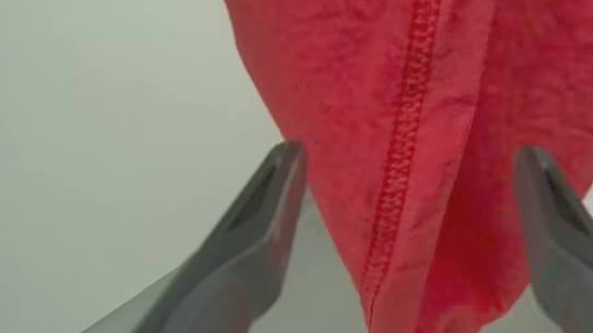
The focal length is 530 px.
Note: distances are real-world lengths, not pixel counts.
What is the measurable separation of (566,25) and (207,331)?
0.308ft

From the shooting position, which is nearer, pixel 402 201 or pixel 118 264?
pixel 402 201

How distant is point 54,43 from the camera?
0.746 m

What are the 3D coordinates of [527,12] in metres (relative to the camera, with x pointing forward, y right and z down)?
(0.108, 0.051, -0.034)

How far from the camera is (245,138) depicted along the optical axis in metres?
0.926

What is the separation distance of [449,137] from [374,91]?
0.061ft

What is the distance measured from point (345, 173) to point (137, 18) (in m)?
0.742

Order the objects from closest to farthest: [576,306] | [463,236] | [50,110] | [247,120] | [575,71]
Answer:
[576,306] < [575,71] < [463,236] < [50,110] < [247,120]

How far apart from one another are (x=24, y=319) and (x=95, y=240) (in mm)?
130

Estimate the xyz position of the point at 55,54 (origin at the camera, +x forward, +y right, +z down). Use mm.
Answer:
(750, -307, -147)

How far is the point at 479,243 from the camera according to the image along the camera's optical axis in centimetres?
13.3

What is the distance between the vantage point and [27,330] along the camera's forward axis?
80.9 centimetres

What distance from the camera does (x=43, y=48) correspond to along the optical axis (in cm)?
74.0

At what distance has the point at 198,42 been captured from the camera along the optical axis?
2.784ft

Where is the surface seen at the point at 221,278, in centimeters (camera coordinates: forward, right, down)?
(8.2, -1.1, 1.6)

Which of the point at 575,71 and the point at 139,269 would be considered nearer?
the point at 575,71

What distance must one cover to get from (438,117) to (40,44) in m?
0.737

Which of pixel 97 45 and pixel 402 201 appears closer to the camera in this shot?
pixel 402 201

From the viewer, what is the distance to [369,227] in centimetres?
12.0

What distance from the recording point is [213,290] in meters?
0.080

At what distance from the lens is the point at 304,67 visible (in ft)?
0.394

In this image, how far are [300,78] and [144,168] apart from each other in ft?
2.473

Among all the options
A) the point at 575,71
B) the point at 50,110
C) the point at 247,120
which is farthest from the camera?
the point at 247,120
